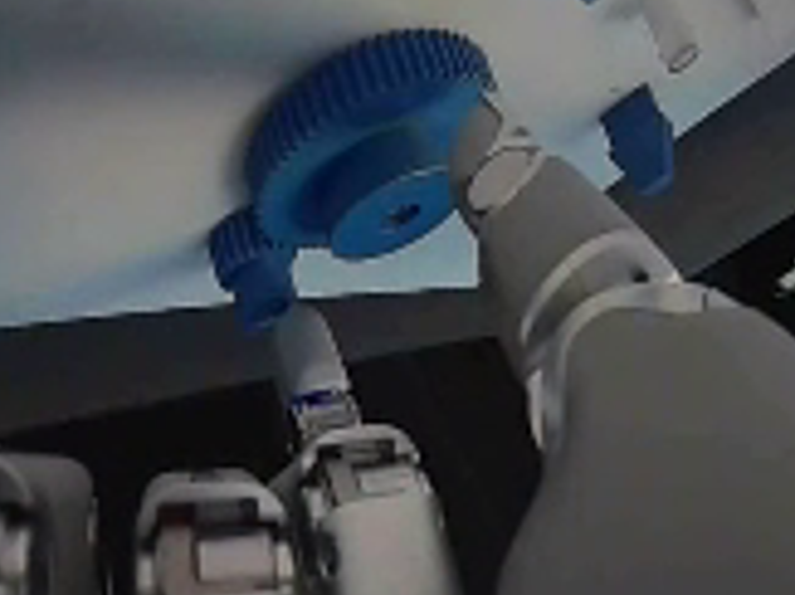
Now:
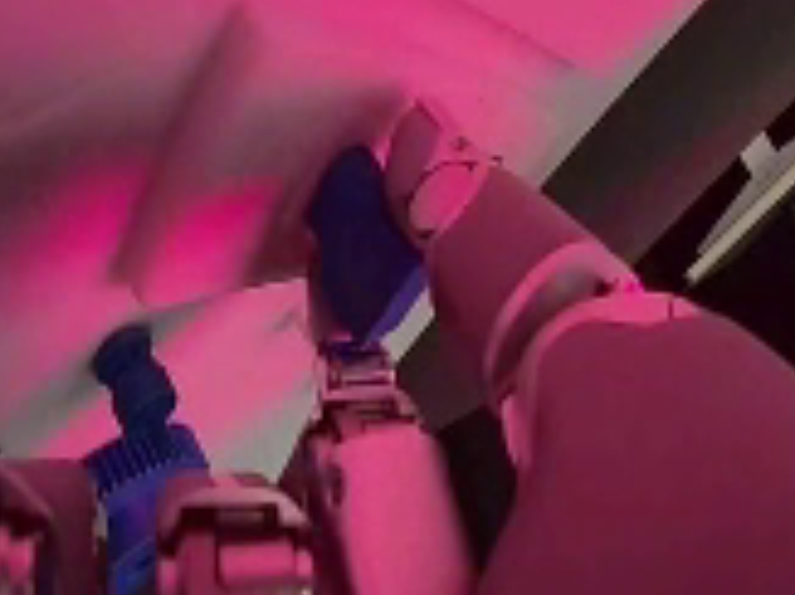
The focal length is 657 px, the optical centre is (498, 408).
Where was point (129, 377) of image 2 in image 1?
out of view
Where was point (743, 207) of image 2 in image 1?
out of view
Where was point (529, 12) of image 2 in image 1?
out of view
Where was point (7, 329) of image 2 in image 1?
out of view
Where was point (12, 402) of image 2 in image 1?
out of view
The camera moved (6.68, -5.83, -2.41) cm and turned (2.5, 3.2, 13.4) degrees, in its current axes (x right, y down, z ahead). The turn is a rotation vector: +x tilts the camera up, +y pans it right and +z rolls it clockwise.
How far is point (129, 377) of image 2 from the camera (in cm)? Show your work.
Match in image 1: out of view, so can't triangulate
Estimated depth ≈ 12.3 cm
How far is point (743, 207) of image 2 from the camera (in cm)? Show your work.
Match in image 1: out of view, so can't triangulate
Estimated depth ≈ 148.7 cm
